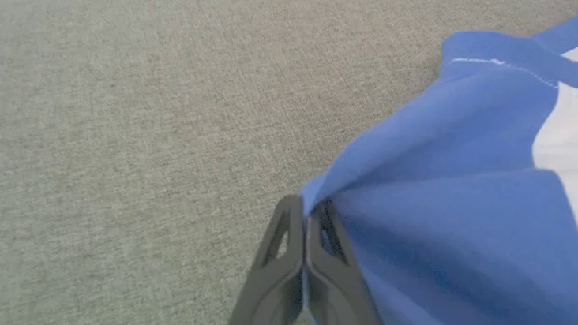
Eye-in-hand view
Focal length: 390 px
What distance is the point at (212, 57) from the camera at, in m? Answer: 0.193 metres
Between the point at (133, 99) and the point at (153, 24), how much farther out is the latter, in m? Answer: 0.033 metres
What depth does the camera see the point at (195, 27) at, in m? Answer: 0.208 metres
For this image, determine the depth of the point at (35, 148). (Unit: m) Answer: 0.160 metres
